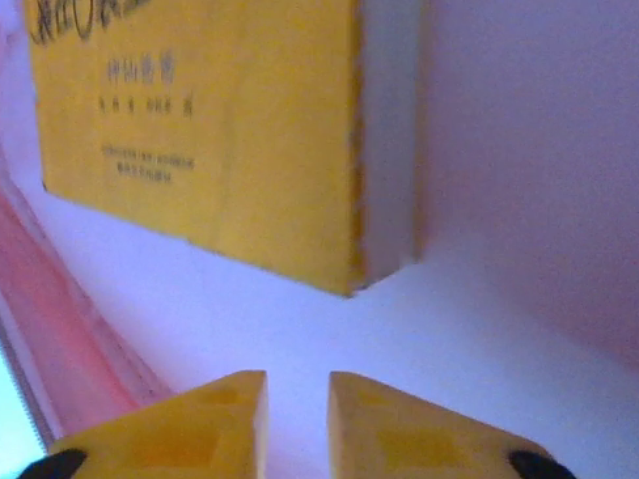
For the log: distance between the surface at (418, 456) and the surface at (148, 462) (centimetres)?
~3.8 cm
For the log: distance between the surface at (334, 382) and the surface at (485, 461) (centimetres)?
~2.8 cm
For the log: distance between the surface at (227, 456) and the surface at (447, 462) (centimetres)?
~3.1 cm
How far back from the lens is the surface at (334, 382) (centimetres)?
It's roughly 8.7 cm from the lens.
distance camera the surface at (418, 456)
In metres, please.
The surface at (418, 456) sits about 0.076 m away.
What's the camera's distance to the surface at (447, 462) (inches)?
Its depth is about 2.9 in.
